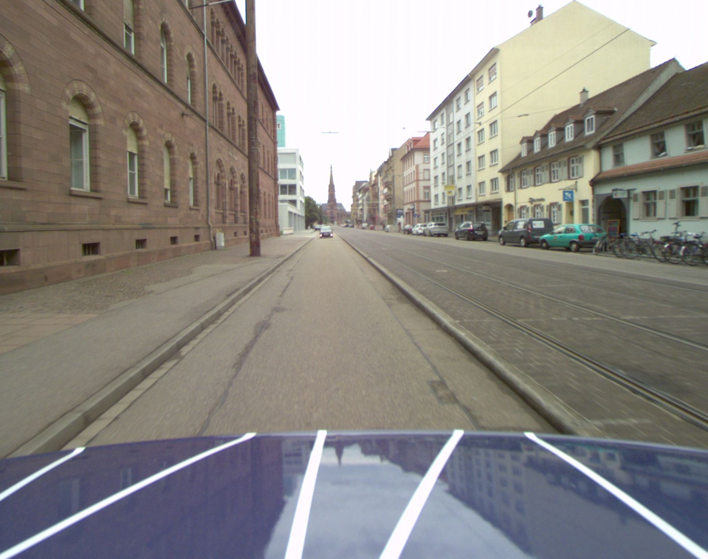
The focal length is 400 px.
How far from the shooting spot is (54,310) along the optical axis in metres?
7.21

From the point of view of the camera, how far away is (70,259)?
32.7 feet

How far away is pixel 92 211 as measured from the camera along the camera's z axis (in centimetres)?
1096

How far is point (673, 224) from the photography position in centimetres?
2053

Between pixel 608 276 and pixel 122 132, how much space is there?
15.3 meters

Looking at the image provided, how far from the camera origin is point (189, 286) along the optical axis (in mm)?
10315

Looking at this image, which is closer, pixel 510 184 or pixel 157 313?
pixel 157 313

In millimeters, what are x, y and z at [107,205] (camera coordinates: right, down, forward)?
(-7672, -2275, 11716)

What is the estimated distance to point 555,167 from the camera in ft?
99.7

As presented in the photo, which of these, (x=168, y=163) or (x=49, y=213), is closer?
(x=49, y=213)

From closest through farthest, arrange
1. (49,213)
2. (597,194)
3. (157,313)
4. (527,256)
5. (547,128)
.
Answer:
(157,313)
(49,213)
(527,256)
(597,194)
(547,128)

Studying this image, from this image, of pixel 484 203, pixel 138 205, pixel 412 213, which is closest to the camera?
pixel 138 205

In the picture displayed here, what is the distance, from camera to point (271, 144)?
46477 millimetres

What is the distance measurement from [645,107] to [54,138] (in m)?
30.7

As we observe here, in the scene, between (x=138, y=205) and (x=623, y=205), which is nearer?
(x=138, y=205)

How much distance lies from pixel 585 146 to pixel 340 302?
24.1 m

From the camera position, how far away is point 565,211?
2919cm

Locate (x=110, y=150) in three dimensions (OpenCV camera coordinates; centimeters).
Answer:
(-774, -405, 1176)

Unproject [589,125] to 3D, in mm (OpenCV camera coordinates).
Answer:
(15807, -10576, 27654)

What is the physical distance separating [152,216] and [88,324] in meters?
9.77

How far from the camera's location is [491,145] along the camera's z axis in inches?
1603

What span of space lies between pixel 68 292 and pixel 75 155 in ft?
15.4

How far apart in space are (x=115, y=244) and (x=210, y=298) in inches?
222
